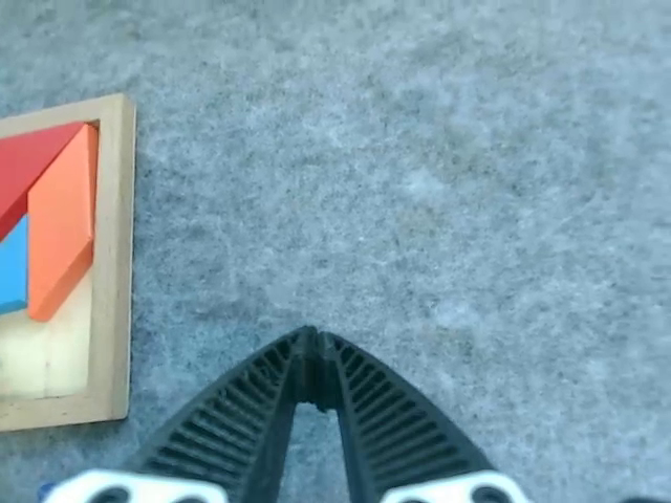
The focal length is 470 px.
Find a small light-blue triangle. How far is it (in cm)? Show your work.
Pixel: (15, 243)
Edges: (14, 227), (14, 310)
Span in the image = 310 - 227 = 83 px
True span: about 3.0 cm
Depth = focal length * true span / span in the image = 470 * 3.0 / 83 = 17.0 cm
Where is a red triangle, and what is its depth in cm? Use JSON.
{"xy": [28, 152], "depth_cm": 17.8}
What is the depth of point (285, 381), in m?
0.109
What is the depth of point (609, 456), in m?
0.126
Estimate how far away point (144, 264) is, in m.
0.168
